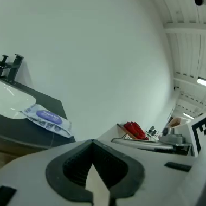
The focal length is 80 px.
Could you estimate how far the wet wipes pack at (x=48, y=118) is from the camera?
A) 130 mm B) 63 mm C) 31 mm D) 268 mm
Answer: D)
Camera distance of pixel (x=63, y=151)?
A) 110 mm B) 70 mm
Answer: B)
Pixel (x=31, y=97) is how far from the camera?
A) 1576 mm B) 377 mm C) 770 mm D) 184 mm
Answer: B)
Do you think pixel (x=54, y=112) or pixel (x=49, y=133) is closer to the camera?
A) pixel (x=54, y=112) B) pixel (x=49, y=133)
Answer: B)
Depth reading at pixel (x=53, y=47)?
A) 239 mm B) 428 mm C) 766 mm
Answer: B)
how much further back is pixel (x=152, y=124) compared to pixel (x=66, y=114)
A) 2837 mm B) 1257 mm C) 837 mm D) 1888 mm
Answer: D)
